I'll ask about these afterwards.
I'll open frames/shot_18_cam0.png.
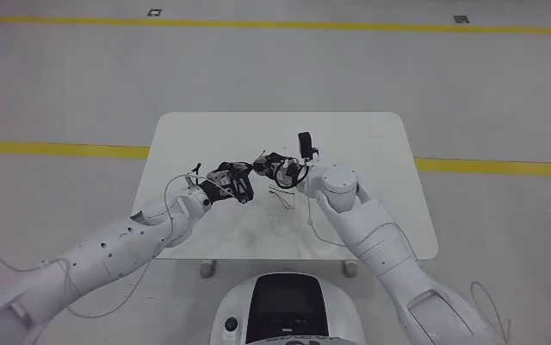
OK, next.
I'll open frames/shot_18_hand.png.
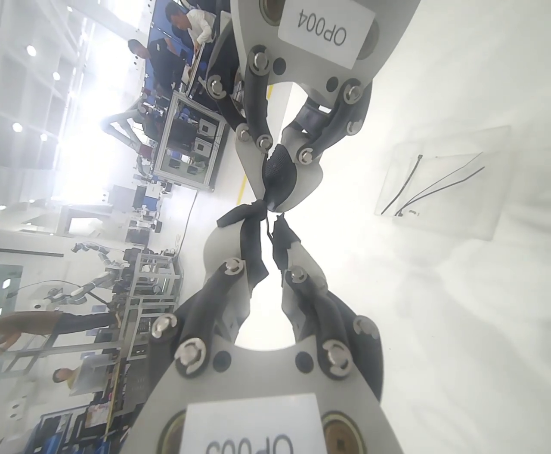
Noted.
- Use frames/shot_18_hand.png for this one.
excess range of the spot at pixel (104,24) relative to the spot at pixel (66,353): 1.1 m.
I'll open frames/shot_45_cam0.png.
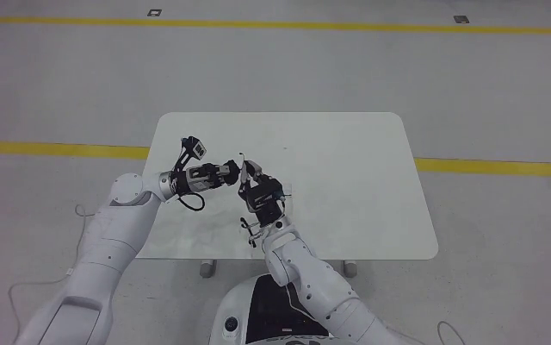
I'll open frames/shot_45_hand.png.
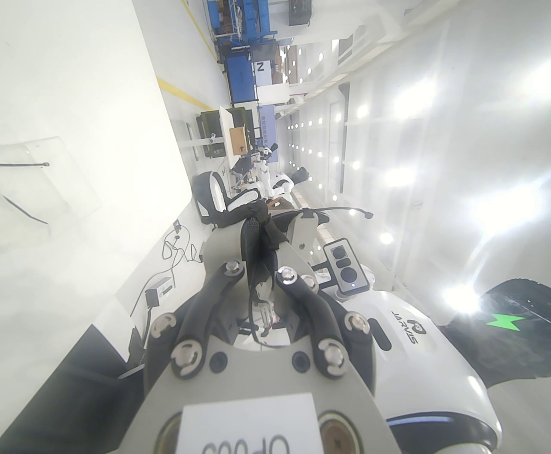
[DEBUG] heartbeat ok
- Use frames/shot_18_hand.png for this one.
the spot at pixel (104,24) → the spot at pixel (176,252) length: 5.4 m.
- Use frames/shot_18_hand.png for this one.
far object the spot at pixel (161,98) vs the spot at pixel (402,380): The spot at pixel (161,98).
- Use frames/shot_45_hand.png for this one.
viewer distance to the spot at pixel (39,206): 0.2 m.
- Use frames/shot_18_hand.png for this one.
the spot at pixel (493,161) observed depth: 0.2 m.
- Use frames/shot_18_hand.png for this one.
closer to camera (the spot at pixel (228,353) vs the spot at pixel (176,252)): The spot at pixel (228,353).
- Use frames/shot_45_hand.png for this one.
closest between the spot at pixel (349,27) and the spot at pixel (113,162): The spot at pixel (113,162).
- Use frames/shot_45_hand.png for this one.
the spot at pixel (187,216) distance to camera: 2.2 m.
